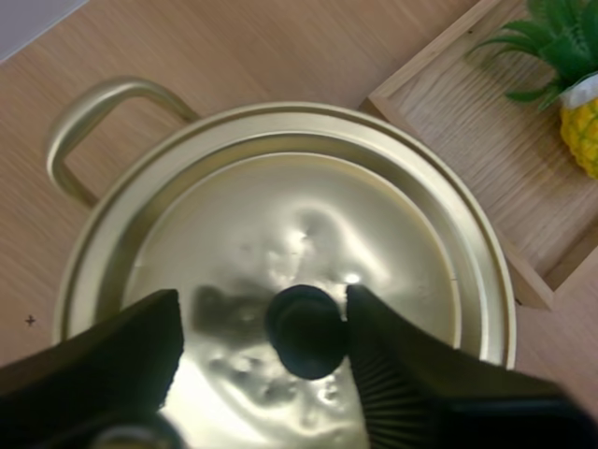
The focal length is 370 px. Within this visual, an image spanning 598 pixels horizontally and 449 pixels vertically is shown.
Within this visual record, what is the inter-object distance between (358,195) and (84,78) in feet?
0.582

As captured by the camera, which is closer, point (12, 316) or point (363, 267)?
point (363, 267)

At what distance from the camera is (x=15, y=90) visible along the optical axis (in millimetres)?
204

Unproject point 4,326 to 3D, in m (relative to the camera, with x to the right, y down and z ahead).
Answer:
(-0.159, 0.058, 0.192)

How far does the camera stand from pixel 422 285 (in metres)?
0.143

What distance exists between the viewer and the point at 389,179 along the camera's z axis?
147 millimetres

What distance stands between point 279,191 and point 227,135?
0.028m

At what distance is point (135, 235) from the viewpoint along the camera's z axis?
0.420 feet

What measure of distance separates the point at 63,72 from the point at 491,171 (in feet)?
0.855

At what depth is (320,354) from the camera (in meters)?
0.117

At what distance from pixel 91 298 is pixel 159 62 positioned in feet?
0.500

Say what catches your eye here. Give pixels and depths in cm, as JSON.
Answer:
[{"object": "lid", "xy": [299, 235], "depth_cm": 13.7}]

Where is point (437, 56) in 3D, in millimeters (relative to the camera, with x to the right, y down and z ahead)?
(83, -101, 225)

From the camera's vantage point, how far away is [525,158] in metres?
0.227

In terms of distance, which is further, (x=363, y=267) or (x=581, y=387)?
(x=581, y=387)

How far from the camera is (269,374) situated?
0.424ft

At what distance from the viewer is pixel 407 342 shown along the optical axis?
80 mm
